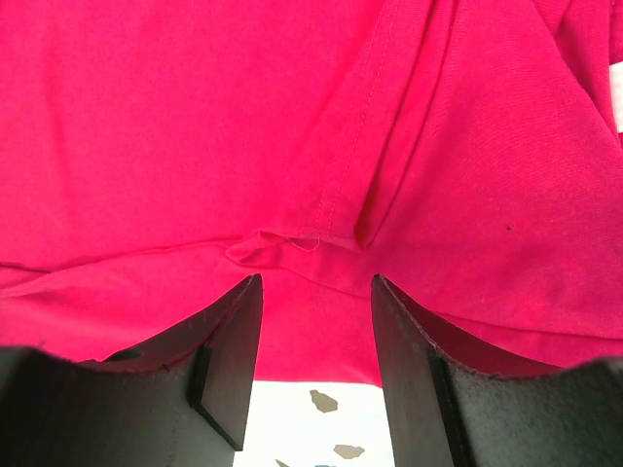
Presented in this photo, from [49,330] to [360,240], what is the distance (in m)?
0.269

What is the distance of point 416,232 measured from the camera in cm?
18.8

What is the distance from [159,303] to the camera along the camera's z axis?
25.5 cm

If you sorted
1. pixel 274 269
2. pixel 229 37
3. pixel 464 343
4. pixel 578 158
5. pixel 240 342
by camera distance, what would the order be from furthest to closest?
pixel 274 269 → pixel 229 37 → pixel 578 158 → pixel 240 342 → pixel 464 343

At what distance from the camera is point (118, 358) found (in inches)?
2.83

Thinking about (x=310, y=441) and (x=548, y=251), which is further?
(x=310, y=441)

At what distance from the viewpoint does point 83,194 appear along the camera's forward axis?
0.818ft

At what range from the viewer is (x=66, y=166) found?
0.247 metres

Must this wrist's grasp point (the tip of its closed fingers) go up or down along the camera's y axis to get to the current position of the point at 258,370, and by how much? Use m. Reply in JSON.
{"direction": "down", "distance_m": 0.065}

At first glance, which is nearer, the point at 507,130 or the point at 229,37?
the point at 507,130

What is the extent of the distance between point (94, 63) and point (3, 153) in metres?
0.106

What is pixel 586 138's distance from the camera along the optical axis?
15.0cm

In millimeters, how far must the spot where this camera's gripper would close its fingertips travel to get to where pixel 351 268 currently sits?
57

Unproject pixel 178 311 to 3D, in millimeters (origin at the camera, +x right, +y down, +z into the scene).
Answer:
(-93, 48, 252)

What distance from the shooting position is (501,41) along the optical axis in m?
0.151

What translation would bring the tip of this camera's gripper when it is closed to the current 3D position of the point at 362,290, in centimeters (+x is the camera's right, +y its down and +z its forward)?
(2.4, 0.9, 5.5)

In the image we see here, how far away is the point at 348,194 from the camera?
0.622 feet

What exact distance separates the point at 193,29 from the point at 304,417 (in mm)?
237

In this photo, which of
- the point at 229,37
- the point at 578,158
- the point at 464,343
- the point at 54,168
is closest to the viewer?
the point at 464,343

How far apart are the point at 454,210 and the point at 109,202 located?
209mm

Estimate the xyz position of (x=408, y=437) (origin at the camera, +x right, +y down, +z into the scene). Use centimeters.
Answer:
(2.1, 4.7, 9.1)

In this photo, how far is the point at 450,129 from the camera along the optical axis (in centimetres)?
17.0

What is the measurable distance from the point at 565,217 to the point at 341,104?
112 mm

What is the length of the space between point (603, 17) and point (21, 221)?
13.92 inches

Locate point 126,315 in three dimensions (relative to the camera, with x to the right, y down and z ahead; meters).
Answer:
(-0.136, 0.054, 0.268)

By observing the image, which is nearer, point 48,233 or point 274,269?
point 274,269

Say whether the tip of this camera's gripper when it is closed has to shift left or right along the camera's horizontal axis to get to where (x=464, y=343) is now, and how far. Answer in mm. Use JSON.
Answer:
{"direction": "right", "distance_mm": 33}
